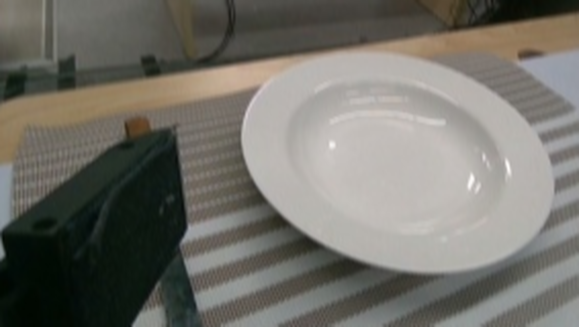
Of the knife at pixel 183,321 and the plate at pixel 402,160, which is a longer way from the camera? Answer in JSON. {"estimate": "plate"}
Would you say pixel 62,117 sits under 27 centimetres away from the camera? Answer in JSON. {"estimate": false}
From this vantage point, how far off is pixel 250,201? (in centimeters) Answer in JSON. {"estimate_cm": 29.8}
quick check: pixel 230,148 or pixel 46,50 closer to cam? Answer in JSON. {"estimate": "pixel 230,148"}
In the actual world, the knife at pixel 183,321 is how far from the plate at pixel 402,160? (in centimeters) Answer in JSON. {"estimate_cm": 17.9}
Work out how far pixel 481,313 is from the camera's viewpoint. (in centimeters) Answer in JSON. {"estimate_cm": 24.5}
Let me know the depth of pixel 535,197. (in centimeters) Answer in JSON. {"estimate_cm": 26.6}
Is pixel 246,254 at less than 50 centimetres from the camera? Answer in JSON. {"estimate": true}
